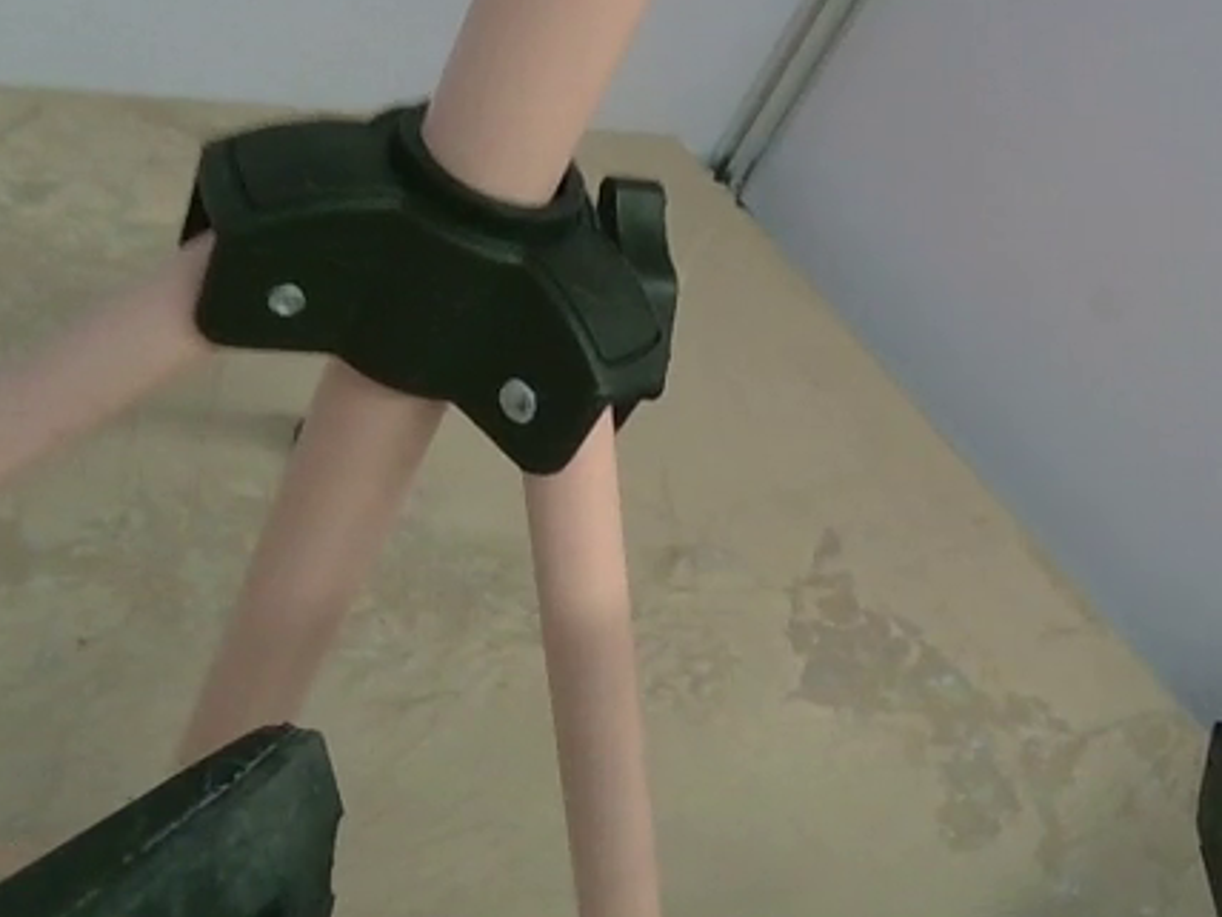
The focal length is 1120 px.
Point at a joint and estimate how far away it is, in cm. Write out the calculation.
Location: (509, 315)
Opposite edges: (191, 198), (669, 352)
Size in the image = sqrt((669 - 191)^2 + (352 - 198)^2) = 502 px
True size: about 6.3 cm
Distance from the camera = focal length * true size / size in the image = 1120 * 6.3 / 502 = 14.1 cm
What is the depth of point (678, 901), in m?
0.389
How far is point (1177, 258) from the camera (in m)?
0.673
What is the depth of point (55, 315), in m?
0.434
